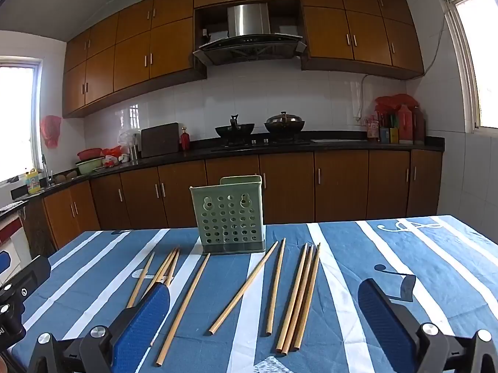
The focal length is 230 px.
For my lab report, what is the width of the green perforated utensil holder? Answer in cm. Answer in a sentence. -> The estimated width of the green perforated utensil holder is 12.5 centimetres.
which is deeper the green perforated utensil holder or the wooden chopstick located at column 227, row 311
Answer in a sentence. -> For the green perforated utensil holder versus the wooden chopstick located at column 227, row 311, the deeper object is the green perforated utensil holder.
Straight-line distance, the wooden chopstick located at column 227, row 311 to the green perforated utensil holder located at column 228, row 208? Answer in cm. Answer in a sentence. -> The distance from the wooden chopstick located at column 227, row 311 to the green perforated utensil holder located at column 228, row 208 is 19.1 centimetres.
